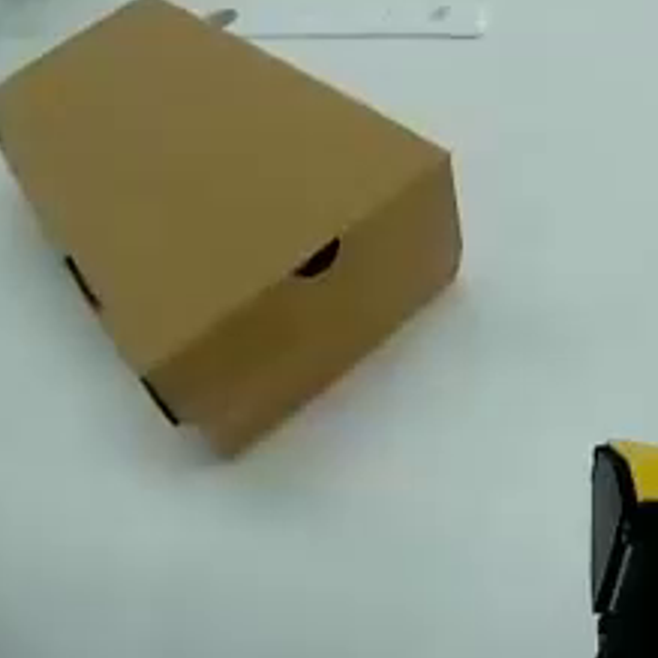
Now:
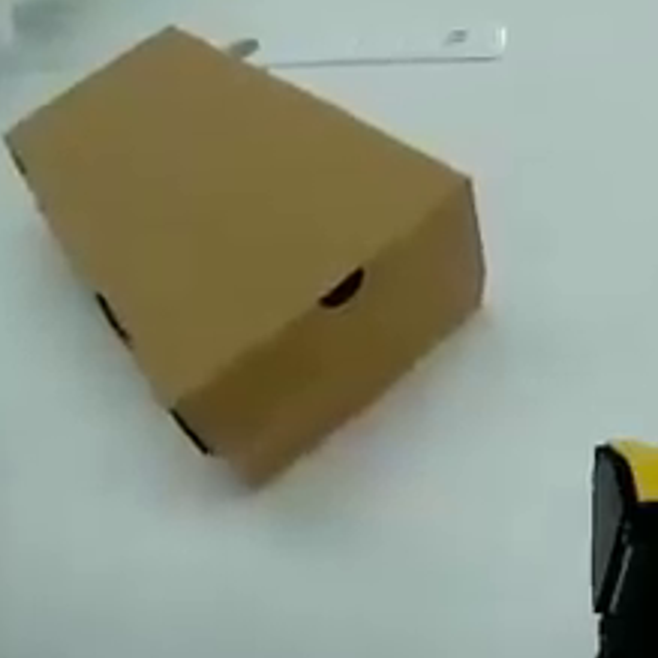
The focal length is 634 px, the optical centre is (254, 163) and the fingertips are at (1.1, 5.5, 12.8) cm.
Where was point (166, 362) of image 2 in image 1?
[137, 329]
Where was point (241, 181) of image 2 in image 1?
[218, 148]
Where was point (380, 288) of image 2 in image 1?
[355, 260]
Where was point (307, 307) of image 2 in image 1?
[282, 277]
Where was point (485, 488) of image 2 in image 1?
[462, 465]
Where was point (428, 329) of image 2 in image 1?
[402, 302]
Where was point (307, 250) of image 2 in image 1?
[285, 219]
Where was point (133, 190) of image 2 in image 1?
[108, 154]
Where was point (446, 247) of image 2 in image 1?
[423, 220]
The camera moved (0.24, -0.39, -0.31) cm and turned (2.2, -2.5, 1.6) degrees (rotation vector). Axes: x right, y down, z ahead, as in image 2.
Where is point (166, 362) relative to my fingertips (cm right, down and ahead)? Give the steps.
In image 1: (137, 329)
Lens distortion: small
Without the rotation = (137, 329) rotated by (-2.2, 2.5, -1.6) degrees = (169, 357)
Parallax in y = 357 - 362 = -5 px, too small to triangulate
Depth ~ 23.4 cm
Right of the camera ~ -3.4 cm
Down from the camera ~ 7.6 cm
From the fingertips = (right, down, depth) - fingertips = (-3.4, 7.6, 23.4) - (1.1, 5.5, 12.8) = (-4.5, 2.1, 10.6) cm
Is that point where the fingertips would close? no
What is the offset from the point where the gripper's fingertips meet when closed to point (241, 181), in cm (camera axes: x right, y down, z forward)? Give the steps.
In image 1: (218, 148)
Lens distortion: small
Without the rotation = (218, 148) rotated by (-2.2, 2.5, -1.6) degrees = (246, 173)
Parallax in y = 173 - 181 = -8 px, too small to triangulate
Depth ~ 30.6 cm
Right of the camera = (x - centre x) * depth / focal length = (241 - 254) * 30.6 / 634 = -0.6 cm
Down from the camera = (y - centre y) * depth / focal length = (181 - 163) * 30.6 / 634 = 0.9 cm
From the fingertips = (right, down, depth) - fingertips = (-0.6, 0.9, 30.6) - (1.1, 5.5, 12.8) = (-1.7, -4.6, 17.8) cm
Is that point where the fingertips would close? no
